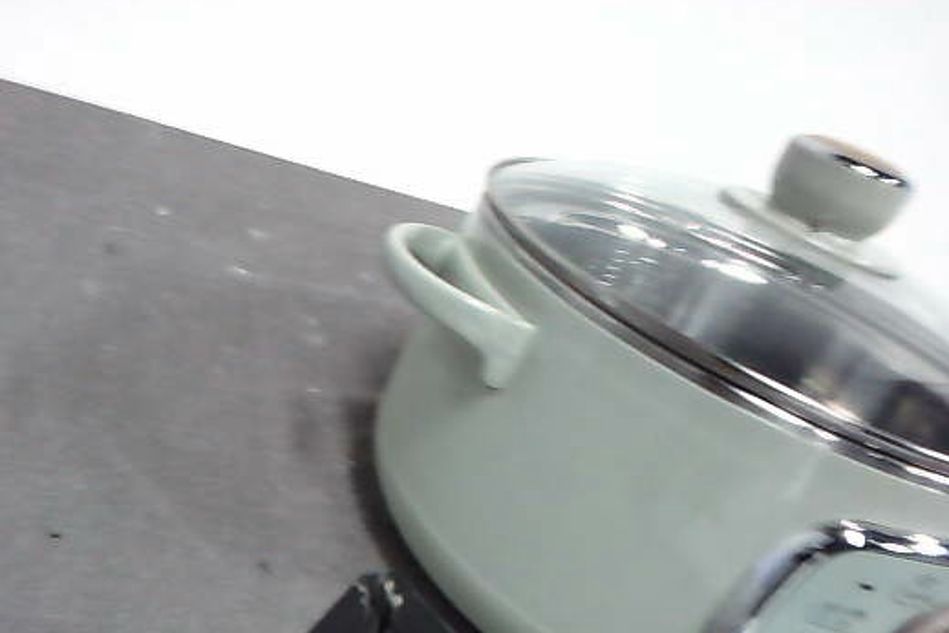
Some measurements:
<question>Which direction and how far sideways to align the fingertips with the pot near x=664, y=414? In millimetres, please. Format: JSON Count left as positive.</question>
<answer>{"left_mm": -81}</answer>
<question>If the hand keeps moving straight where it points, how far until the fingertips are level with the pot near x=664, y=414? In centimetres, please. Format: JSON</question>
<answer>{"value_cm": 10.9}</answer>
